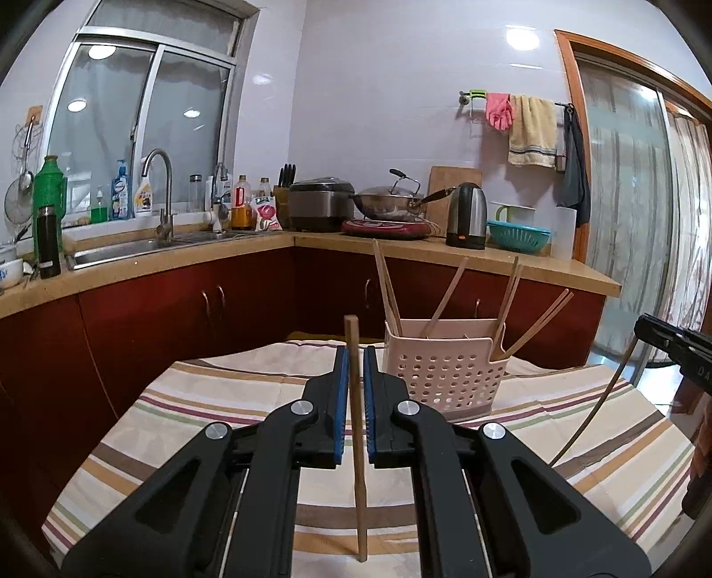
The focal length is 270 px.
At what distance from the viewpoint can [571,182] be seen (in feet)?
2.770

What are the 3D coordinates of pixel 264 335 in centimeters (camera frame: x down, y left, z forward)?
(17.3, 33.2, 94.2)

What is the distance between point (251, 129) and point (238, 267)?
1037 mm

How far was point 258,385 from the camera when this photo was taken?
1.396 feet

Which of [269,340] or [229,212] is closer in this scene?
[269,340]

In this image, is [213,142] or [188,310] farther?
[213,142]

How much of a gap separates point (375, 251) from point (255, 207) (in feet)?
3.291

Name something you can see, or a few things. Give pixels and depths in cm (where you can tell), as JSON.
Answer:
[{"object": "teal colander", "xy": [519, 236], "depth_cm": 88.1}, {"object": "wok", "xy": [392, 202], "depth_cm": 100.6}, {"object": "sink", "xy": [134, 247]}, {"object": "rice cooker", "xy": [321, 202], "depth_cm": 109.6}, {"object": "pale pink perforated utensil basket", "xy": [445, 371], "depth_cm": 33.1}, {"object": "table", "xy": [187, 400], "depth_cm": 35.5}]

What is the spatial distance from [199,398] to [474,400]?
43.0cm

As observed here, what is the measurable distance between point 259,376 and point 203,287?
38.9 cm

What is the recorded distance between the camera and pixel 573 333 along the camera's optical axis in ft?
2.011

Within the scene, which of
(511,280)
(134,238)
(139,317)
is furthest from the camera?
(134,238)

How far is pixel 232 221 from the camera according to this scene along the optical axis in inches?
47.43

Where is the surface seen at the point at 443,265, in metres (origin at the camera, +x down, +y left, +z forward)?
(-0.062, -0.253, 0.768)

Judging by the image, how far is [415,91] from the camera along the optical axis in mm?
1170

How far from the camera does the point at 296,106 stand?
1535 millimetres

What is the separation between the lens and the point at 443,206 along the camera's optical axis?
3.931 ft

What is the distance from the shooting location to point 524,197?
1055 mm
